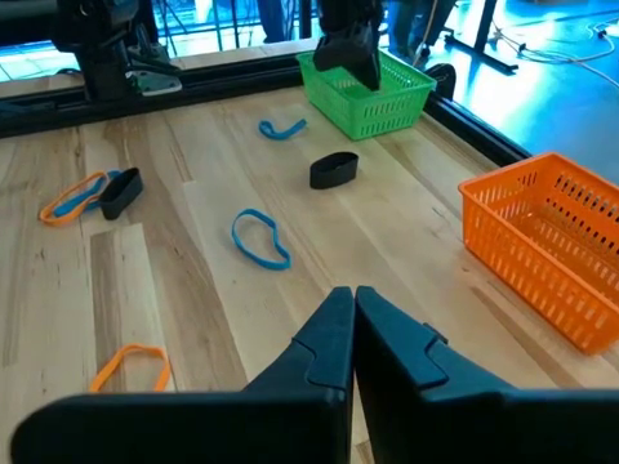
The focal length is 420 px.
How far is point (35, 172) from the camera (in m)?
0.436
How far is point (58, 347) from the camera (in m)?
0.281
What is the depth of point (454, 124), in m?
0.496
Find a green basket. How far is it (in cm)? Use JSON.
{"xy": [368, 114], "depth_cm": 45.9}
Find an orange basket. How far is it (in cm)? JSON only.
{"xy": [602, 262], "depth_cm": 33.6}
